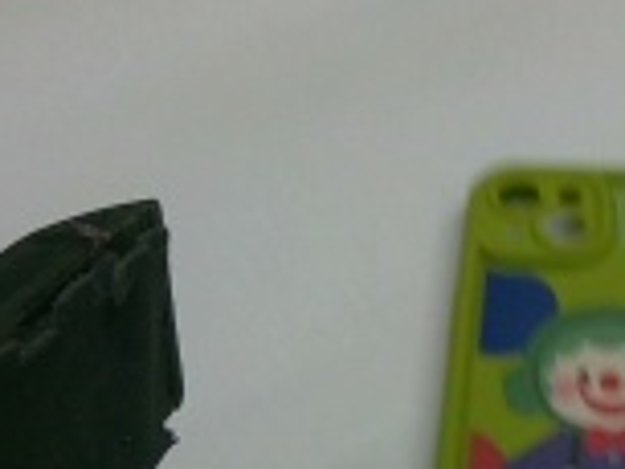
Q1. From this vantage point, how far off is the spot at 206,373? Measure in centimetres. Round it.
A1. 24 centimetres.

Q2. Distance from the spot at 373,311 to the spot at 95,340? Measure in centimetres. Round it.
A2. 17 centimetres.

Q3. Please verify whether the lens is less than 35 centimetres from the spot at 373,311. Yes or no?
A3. Yes.

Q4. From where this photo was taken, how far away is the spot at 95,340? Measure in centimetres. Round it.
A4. 8 centimetres.

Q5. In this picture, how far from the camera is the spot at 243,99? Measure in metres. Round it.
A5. 0.33 metres.

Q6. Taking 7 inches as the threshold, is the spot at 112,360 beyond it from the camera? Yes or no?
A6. No.

